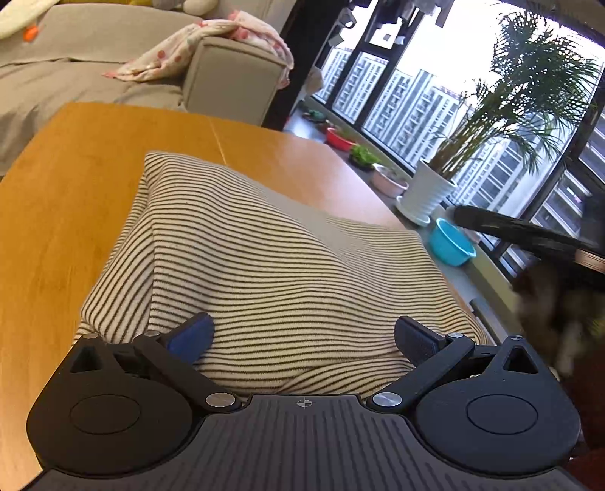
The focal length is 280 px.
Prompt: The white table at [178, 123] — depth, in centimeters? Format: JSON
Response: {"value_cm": null}

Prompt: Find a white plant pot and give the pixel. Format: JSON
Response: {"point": [427, 193]}

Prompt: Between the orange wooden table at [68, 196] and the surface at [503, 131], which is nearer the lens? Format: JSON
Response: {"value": "orange wooden table at [68, 196]"}

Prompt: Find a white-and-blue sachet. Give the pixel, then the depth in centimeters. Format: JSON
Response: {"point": null, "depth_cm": null}

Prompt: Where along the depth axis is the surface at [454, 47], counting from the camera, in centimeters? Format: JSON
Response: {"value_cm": 169.7}

